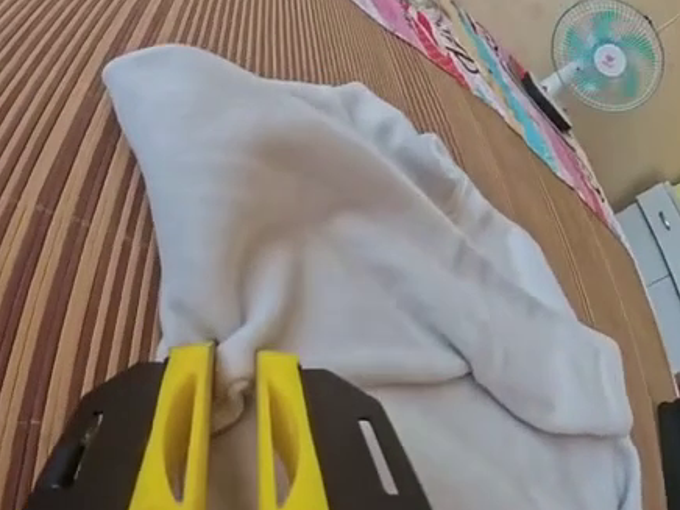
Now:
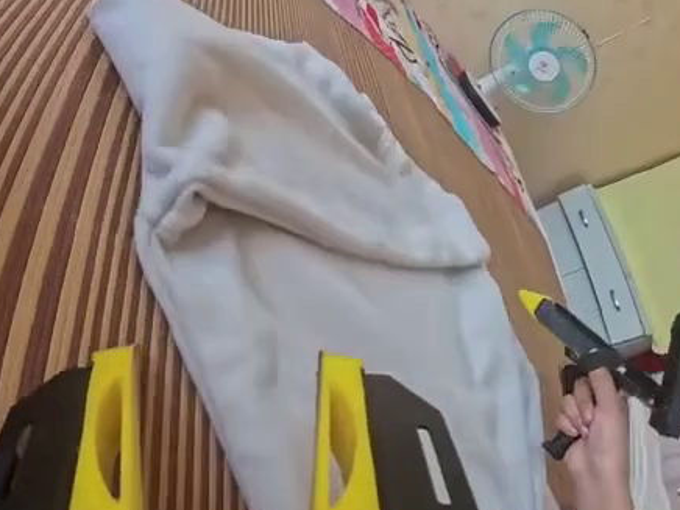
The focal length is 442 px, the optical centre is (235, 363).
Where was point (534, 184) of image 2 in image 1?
[612, 188]
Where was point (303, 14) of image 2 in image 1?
[346, 36]
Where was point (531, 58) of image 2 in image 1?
[595, 52]
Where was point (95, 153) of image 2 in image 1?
[65, 304]
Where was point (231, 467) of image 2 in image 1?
out of view
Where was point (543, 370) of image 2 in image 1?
[636, 413]
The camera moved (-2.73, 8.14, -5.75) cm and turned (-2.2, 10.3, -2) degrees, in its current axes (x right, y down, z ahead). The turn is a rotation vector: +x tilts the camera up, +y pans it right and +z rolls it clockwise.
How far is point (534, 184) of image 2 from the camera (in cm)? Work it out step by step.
Match in image 1: (612, 188)
Lens distortion: too large to triangulate
Depth by eye: about 205.5 cm
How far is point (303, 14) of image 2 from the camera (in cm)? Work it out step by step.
Match in image 1: (346, 36)
Lens distortion: too large to triangulate
Depth by eye: about 55.9 cm
